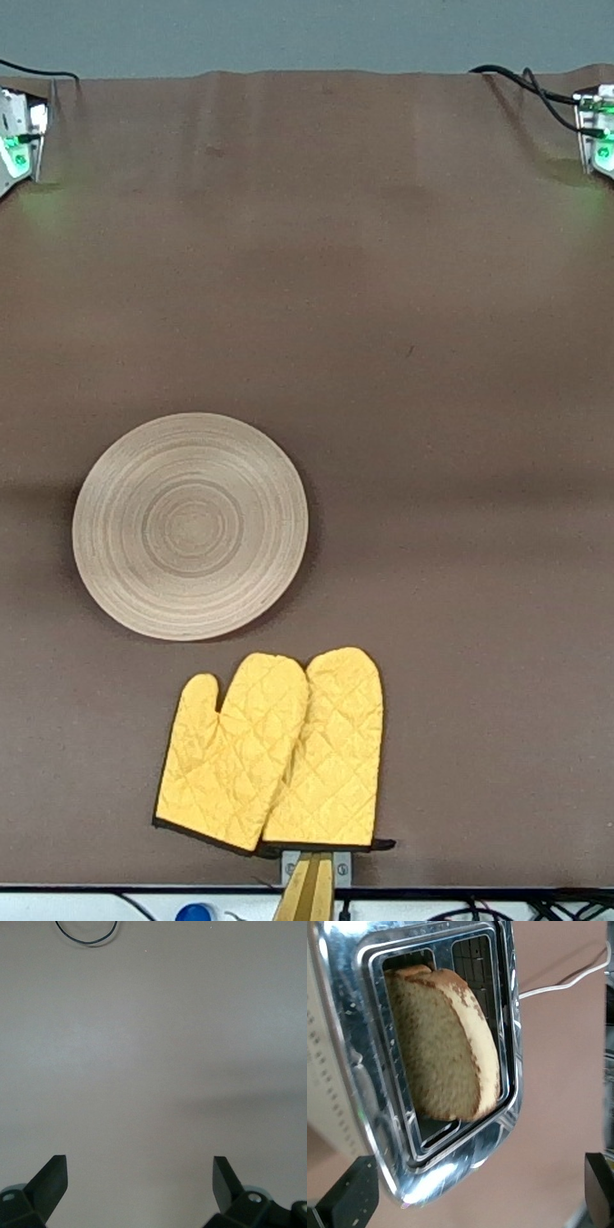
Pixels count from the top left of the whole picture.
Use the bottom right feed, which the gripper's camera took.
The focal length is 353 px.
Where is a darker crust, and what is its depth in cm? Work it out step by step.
Location: (441, 1045)
Endpoints: (429, 967), (465, 1121)
Span in the image = sqrt((465 - 429)^2 + (1121 - 967)^2) = 158 px
Actual span: about 10.2 cm
Depth = focal length * actual span / span in the image = 353 * 10.2 / 158 = 22.8 cm
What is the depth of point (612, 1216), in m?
0.112
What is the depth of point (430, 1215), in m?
0.533
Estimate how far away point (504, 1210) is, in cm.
68.9
